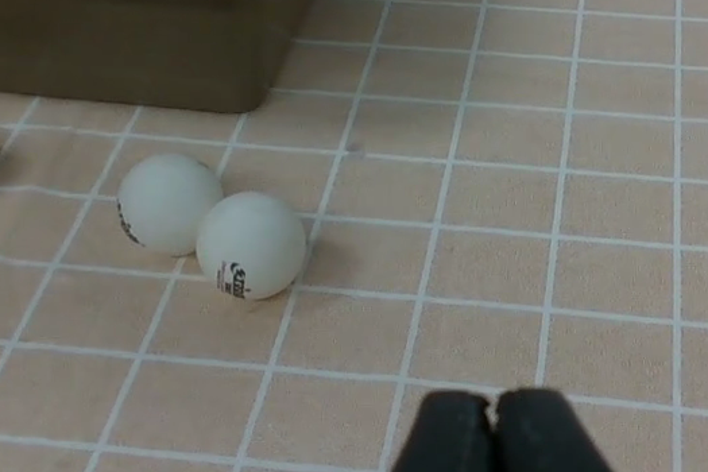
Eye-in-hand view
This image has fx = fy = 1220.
The ball at (248,231) is roughly 3.9 centimetres across.
In this image, the depth of the ball at (248,231) is roughly 44.1 centimetres.
